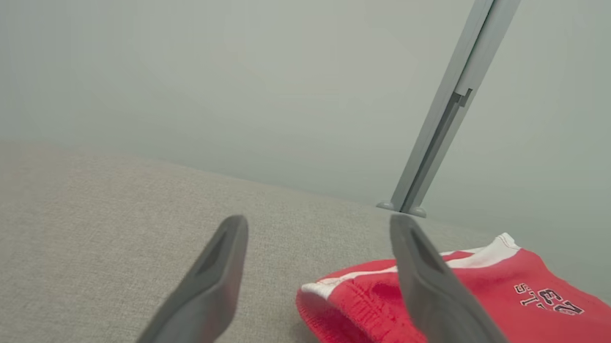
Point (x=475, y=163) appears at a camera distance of 72.0 cm.
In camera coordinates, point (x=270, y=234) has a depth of 32.6 cm.
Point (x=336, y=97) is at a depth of 66.2 cm.
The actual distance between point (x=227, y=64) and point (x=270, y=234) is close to 40.3 cm.
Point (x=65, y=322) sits 20.2 cm from the camera.
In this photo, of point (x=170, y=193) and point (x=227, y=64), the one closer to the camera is point (x=170, y=193).
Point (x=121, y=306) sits 21.9 cm from the camera.
